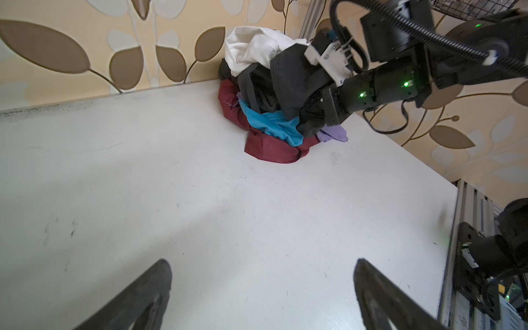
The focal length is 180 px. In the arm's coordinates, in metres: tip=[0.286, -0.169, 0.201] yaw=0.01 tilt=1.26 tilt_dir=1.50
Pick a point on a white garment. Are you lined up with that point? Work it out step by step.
White garment: pixel (253, 44)
Spot straight below the gripper: (225, 322)
Error right in the picture ≈ -0.014 m (as if seen from straight overhead; perspective puts the point's pixel right of the landing spot)
Error up in the picture ≈ 0.410 m
Picture right, in the arm's axes = (cos(yaw), sin(yaw)) = (cos(0.01), sin(0.01)) = (1.000, 0.010)
Picture up, in the arm's axes = (-sin(yaw), cos(yaw)) = (-0.010, 1.000)
Move = error right * picture right + error up * picture up = -0.014 * (1.000, 0.010) + 0.410 * (-0.010, 1.000) = (-0.018, 0.410) m
Goal = tip + move = (0.286, -0.169) + (-0.018, 0.410) = (0.268, 0.241) m
Length of the move = sqrt((-0.018)^2 + 0.410^2) = 0.410 m
Lined up (within 0.02 m)? 0.410 >= 0.02, so no
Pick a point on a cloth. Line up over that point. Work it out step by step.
Cloth: pixel (272, 123)
Spot straight below the gripper: (225, 322)
Error right in the picture ≈ 0.055 m
Error up in the picture ≈ 0.328 m
Picture right, in the arm's axes = (cos(yaw), sin(yaw)) = (cos(0.01), sin(0.01)) = (1.000, 0.010)
Picture up, in the arm's axes = (-sin(yaw), cos(yaw)) = (-0.010, 1.000)
Move = error right * picture right + error up * picture up = 0.055 * (1.000, 0.010) + 0.328 * (-0.010, 1.000) = (0.052, 0.329) m
Goal = tip + move = (0.286, -0.169) + (0.052, 0.329) = (0.338, 0.160) m
Length of the move = sqrt(0.052^2 + 0.329^2) = 0.333 m
Lined up before moving (within 0.02 m)? 0.333 >= 0.02, so no
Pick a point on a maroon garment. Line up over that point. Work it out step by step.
Maroon garment: pixel (264, 147)
Spot straight below the gripper: (225, 322)
Error right in the picture ≈ 0.045 m
Error up in the picture ≈ 0.282 m
Picture right, in the arm's axes = (cos(yaw), sin(yaw)) = (cos(0.01), sin(0.01)) = (1.000, 0.010)
Picture up, in the arm's axes = (-sin(yaw), cos(yaw)) = (-0.010, 1.000)
Move = error right * picture right + error up * picture up = 0.045 * (1.000, 0.010) + 0.282 * (-0.010, 1.000) = (0.042, 0.282) m
Goal = tip + move = (0.286, -0.169) + (0.042, 0.282) = (0.328, 0.113) m
Length of the move = sqrt(0.042^2 + 0.282^2) = 0.285 m
Lined up before moving (within 0.02 m)? 0.285 >= 0.02, so no
